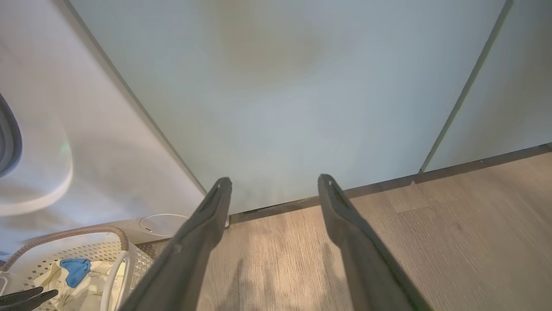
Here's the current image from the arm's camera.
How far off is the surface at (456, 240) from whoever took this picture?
Close to 42.7 cm.
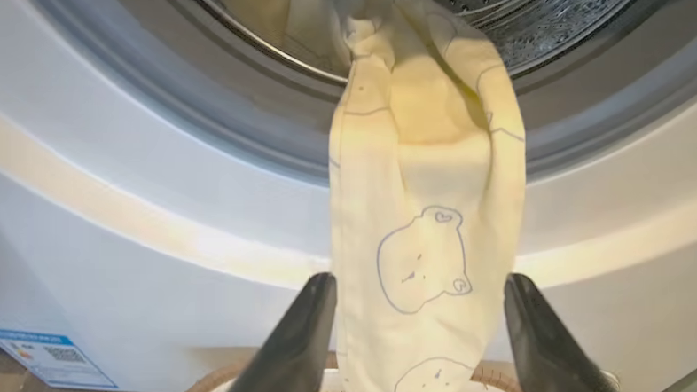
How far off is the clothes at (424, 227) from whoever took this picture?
Close to 23.1 cm.
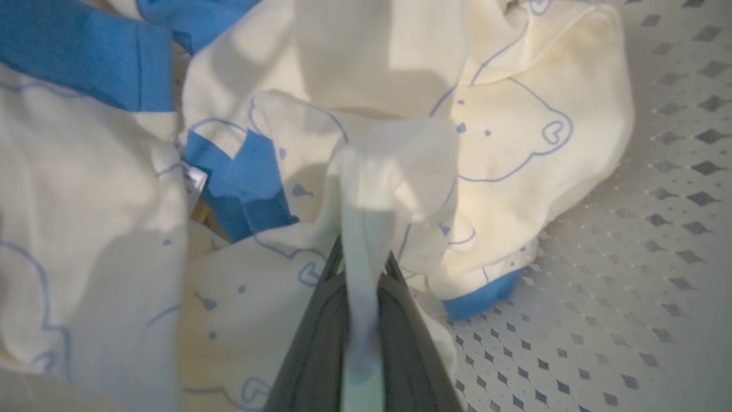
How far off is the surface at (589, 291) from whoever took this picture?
Close to 13.3 cm.
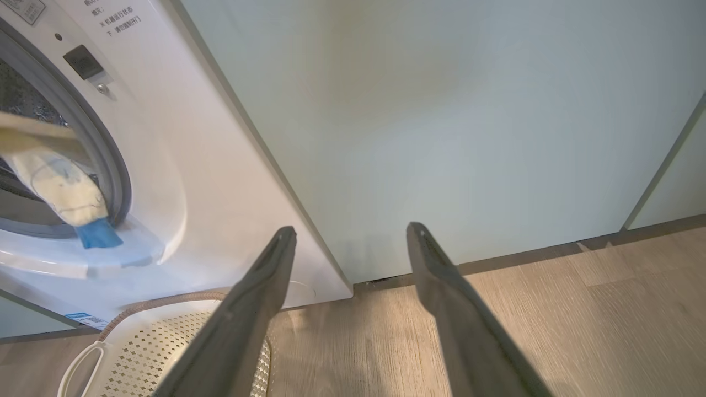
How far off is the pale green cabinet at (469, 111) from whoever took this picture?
Close to 23.5 cm.
